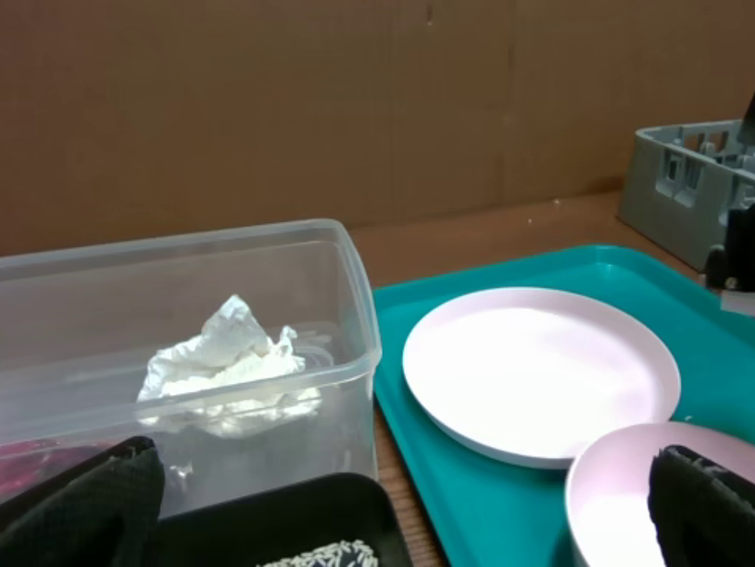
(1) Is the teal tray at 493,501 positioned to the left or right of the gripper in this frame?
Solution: right
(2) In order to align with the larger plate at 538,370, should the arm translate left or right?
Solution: right
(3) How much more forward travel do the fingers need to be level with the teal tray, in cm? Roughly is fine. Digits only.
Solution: 13
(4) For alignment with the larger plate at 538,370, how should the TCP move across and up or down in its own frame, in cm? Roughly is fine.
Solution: right 9 / down 14
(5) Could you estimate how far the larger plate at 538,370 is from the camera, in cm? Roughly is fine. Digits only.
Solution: 37
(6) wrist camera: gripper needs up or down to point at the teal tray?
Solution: down
